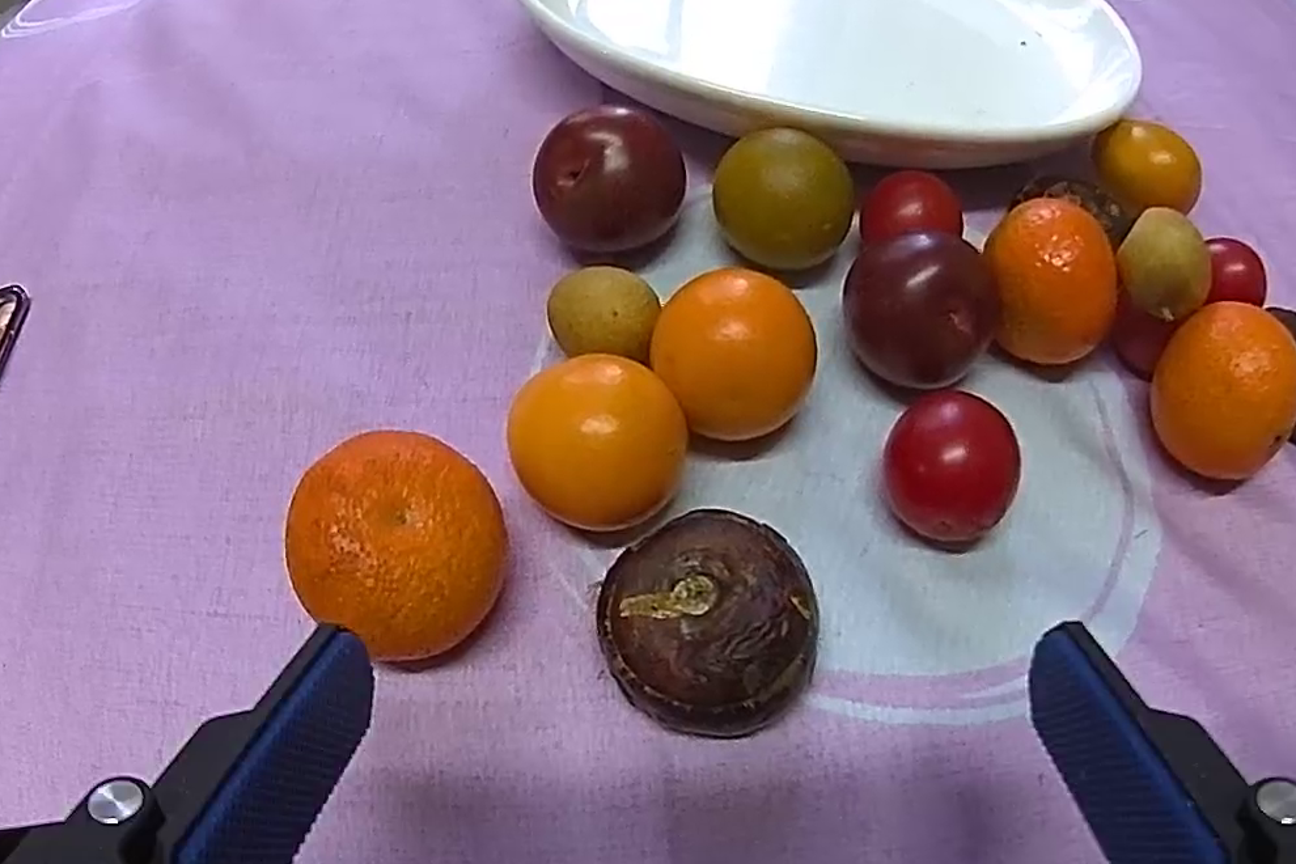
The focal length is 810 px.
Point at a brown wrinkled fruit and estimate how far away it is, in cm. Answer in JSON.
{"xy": [707, 613], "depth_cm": 13.9}
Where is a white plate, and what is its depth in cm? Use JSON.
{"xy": [910, 34], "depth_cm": 30.7}
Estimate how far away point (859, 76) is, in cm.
27.9
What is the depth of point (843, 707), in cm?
14.9
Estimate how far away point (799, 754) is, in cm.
14.3
